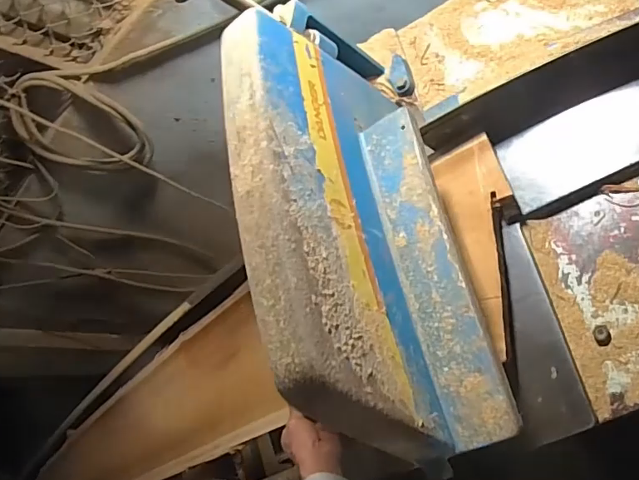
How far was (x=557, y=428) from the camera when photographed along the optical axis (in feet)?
1.670

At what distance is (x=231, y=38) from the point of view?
0.511 meters

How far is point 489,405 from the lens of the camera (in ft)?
1.416

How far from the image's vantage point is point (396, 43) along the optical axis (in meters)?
0.780

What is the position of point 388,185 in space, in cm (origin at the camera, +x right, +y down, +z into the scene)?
(7.4, -5.8, 55.2)

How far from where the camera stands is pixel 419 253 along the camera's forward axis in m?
0.512

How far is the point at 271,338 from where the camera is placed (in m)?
0.390

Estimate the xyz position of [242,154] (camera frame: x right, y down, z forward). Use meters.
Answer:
(-0.073, -0.077, 0.457)

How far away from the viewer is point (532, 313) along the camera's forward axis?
0.567 metres

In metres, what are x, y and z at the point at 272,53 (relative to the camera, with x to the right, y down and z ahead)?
(-0.061, -0.192, 0.511)

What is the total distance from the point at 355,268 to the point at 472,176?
0.778 ft

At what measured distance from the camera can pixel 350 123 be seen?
0.588m

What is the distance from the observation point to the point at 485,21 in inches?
27.72
